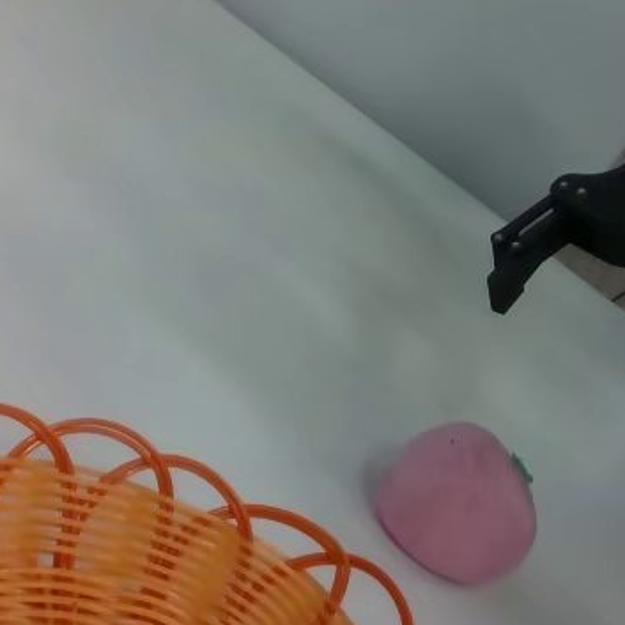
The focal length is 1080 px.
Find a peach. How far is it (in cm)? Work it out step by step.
Location: (455, 501)
Edge pixels: (413, 440), (507, 573)
Size in pixels = √((507 - 413)² + (573 - 440)²) = 163 px
Actual size ≈ 6.0 cm
Distance from the camera = focal length · actual size / size in pixels = 1080 · 6.0 / 163 = 39.8 cm
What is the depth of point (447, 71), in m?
0.855
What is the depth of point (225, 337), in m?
0.469
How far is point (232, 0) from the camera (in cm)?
90.4
